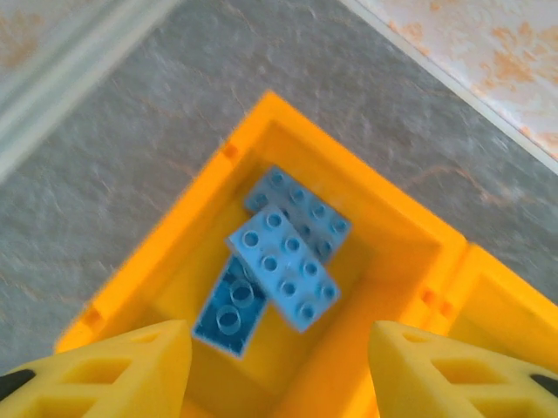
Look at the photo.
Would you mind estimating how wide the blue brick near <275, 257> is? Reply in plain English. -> The physical width of the blue brick near <275, 257> comes out to 32 millimeters.
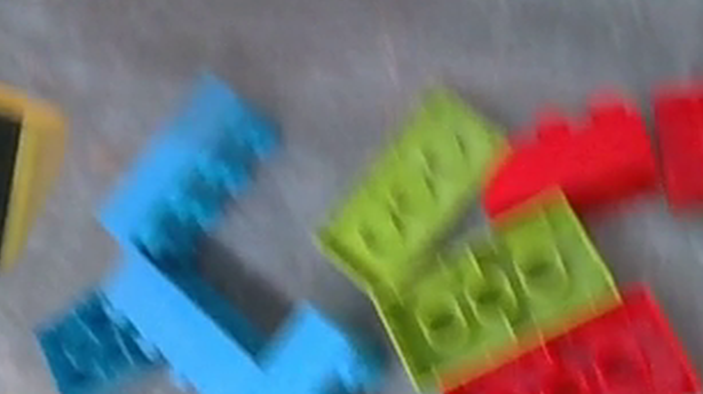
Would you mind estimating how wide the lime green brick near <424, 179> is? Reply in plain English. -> The physical width of the lime green brick near <424, 179> comes out to 33 millimeters.
